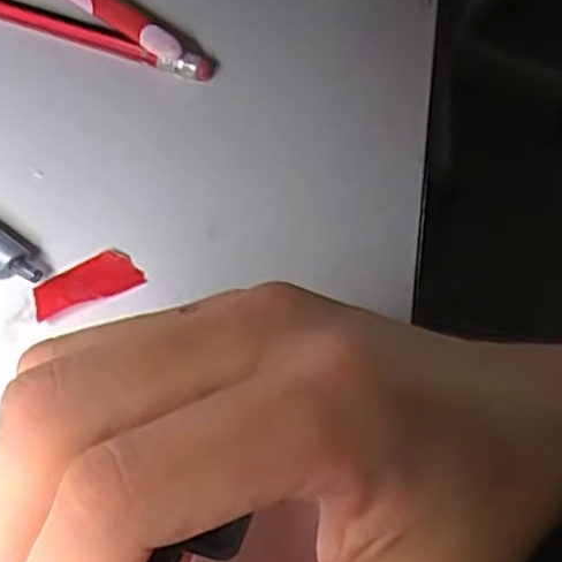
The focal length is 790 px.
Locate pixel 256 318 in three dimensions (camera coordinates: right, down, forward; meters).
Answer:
(-0.005, 0.007, 0.149)

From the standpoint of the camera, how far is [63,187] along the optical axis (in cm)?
25.5

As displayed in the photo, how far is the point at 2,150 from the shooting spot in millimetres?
260

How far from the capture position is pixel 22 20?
0.28 meters

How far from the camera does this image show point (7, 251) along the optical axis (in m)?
0.23

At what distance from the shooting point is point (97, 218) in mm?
249

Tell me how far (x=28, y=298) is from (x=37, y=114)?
0.223ft

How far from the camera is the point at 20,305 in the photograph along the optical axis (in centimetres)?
23.4

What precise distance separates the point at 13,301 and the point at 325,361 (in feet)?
0.44

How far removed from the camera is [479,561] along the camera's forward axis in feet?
0.51

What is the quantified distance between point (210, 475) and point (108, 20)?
204mm

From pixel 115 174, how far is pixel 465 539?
16.2cm

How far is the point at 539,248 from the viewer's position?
4.866ft

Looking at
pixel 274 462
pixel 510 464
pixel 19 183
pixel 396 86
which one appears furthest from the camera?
pixel 396 86

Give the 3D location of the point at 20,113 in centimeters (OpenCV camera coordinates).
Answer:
(-8.7, -5.5, 26.7)

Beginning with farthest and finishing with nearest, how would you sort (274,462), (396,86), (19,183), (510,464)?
(396,86) > (19,183) > (510,464) > (274,462)

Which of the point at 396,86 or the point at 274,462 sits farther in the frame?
the point at 396,86

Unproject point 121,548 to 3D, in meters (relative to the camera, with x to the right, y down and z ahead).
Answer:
(-0.025, 0.041, 0.117)

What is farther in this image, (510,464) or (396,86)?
(396,86)

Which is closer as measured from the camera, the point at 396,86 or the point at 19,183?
the point at 19,183

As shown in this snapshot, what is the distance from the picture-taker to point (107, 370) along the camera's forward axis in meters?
0.14

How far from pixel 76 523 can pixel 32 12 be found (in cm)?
21.8

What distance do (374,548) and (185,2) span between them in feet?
0.71
